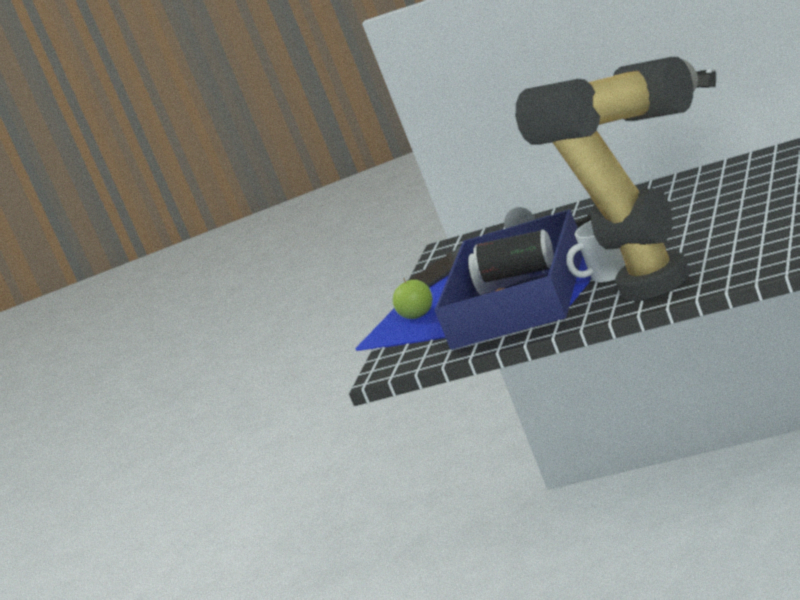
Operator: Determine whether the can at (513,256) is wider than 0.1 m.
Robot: No.
